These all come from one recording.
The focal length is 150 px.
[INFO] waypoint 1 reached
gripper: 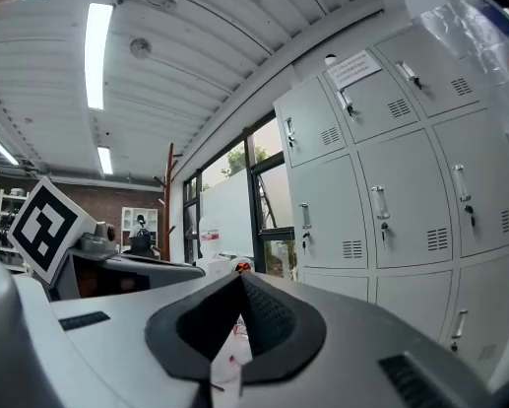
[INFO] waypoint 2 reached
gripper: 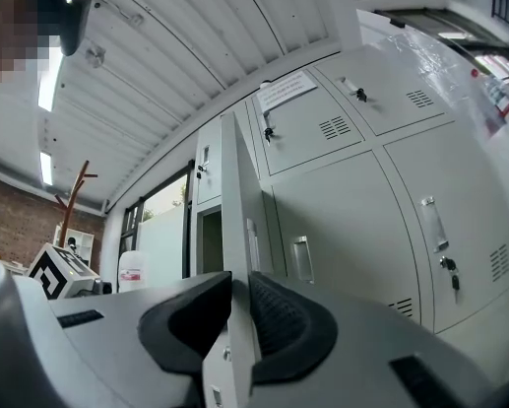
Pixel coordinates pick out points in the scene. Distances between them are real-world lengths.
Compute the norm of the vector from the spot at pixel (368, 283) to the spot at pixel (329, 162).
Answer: The spot at pixel (368, 283) and the spot at pixel (329, 162) are 0.27 metres apart.
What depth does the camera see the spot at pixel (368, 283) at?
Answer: The spot at pixel (368, 283) lies at roughly 0.23 metres from the camera.
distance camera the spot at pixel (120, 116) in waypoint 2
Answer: Relative to the camera, the spot at pixel (120, 116) in waypoint 2 sits at a depth of 1.28 metres.
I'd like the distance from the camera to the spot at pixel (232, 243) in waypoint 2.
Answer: In camera coordinates, the spot at pixel (232, 243) in waypoint 2 has a depth of 0.12 metres.
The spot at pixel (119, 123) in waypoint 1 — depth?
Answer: The spot at pixel (119, 123) in waypoint 1 is at a depth of 1.67 metres.
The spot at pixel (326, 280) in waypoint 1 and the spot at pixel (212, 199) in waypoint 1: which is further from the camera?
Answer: Comparing the spot at pixel (212, 199) in waypoint 1 and the spot at pixel (326, 280) in waypoint 1, the more distant object is the spot at pixel (212, 199) in waypoint 1.
